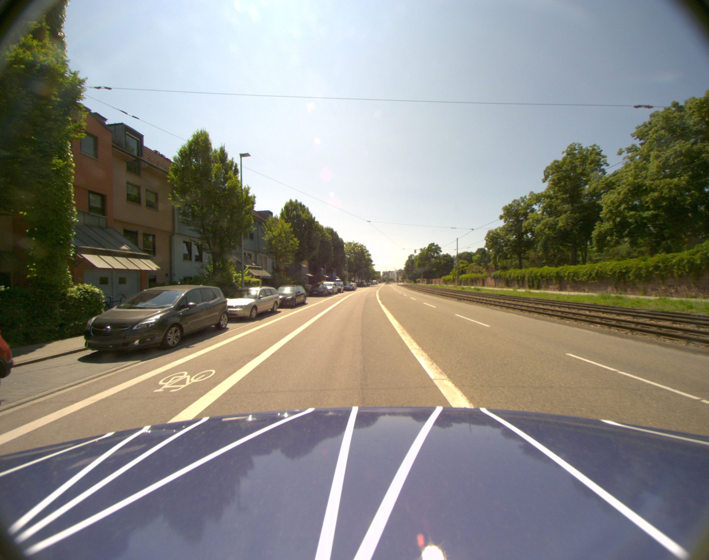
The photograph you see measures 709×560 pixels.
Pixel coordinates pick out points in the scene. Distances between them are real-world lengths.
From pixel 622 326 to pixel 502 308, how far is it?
296 inches

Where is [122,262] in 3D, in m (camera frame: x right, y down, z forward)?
(-10.57, -0.90, 11.26)

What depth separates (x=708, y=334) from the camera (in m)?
8.09

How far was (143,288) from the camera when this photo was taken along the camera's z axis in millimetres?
12357

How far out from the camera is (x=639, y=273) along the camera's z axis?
63.2 feet

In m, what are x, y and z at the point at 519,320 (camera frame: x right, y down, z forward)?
(7.40, 1.70, 11.23)

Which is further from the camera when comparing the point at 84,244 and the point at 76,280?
the point at 84,244

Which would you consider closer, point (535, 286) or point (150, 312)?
point (150, 312)

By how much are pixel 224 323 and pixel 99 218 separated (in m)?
9.58

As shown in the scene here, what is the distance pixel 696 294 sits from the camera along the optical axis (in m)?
16.0

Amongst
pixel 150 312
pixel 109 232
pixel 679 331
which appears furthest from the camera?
pixel 109 232

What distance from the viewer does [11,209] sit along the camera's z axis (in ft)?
20.7

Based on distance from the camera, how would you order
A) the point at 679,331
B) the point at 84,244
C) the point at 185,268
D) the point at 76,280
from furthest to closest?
the point at 185,268 → the point at 84,244 → the point at 76,280 → the point at 679,331

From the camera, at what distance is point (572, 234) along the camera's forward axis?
101ft

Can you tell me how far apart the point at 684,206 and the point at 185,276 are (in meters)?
36.1

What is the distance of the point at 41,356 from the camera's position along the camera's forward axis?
6044 mm

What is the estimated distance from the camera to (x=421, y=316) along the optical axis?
12059mm

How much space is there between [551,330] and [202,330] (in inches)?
468

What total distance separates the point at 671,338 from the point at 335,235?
5175 centimetres

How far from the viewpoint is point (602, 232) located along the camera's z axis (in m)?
23.5

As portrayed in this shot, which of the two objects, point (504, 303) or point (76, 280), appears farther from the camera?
point (504, 303)

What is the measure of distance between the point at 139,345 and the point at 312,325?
536 centimetres

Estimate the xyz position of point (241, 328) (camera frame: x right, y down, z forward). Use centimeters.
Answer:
(-456, 184, 995)
